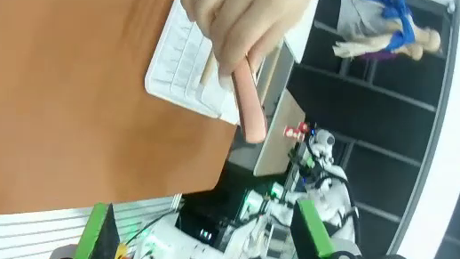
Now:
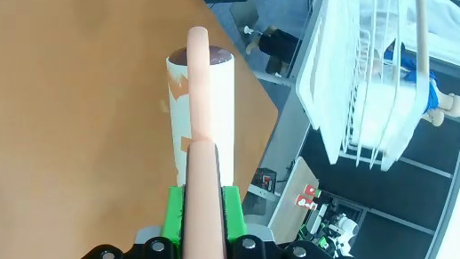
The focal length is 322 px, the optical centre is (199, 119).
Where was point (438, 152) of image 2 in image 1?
[421, 86]
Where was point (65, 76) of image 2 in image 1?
[92, 28]
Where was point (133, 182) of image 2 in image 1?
[146, 112]
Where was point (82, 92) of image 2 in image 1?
[105, 39]
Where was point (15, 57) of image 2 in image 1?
[55, 17]
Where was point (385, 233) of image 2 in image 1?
[373, 164]
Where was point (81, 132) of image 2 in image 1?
[106, 72]
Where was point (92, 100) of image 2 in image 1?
[113, 45]
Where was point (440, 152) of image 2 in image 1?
[423, 86]
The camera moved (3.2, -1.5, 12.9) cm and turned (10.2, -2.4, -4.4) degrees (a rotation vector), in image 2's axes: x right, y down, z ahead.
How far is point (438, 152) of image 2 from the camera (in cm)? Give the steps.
Match in image 1: (421, 86)
Lens distortion: too large to triangulate
Depth by eye: about 381.4 cm
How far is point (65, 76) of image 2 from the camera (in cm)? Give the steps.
Match in image 1: (92, 28)
Lens distortion: too large to triangulate
Depth by eye: about 40.4 cm
